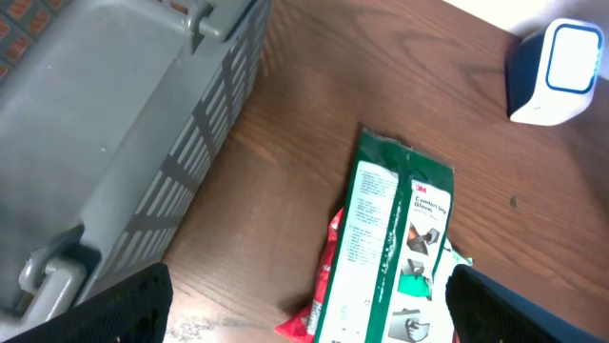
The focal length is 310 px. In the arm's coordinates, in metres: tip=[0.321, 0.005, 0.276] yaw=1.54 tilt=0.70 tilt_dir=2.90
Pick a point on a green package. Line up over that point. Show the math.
Green package: pixel (377, 310)
Going straight down, the gripper lands at: (263, 252)
Offset right in the picture ~ 0.122 m
Offset up in the picture ~ -0.058 m
Picture right, in the arm's axes = (cos(yaw), sin(yaw)) = (cos(1.54), sin(1.54)) = (0.031, 1.000)
Picture up, in the arm's axes = (-sin(yaw), cos(yaw)) = (-1.000, 0.031)
Move = offset right * picture right + offset up * picture up = 0.122 * (0.031, 1.000) + (-0.058) * (-1.000, 0.031) = (0.062, 0.120) m
New position = tip + move = (0.321, 0.005) + (0.062, 0.120) = (0.383, 0.125) m
Distance to move = sqrt(0.062**2 + 0.120**2) = 0.135 m
Lined up to begin with (within 0.02 m)? 0.135 >= 0.02, so no
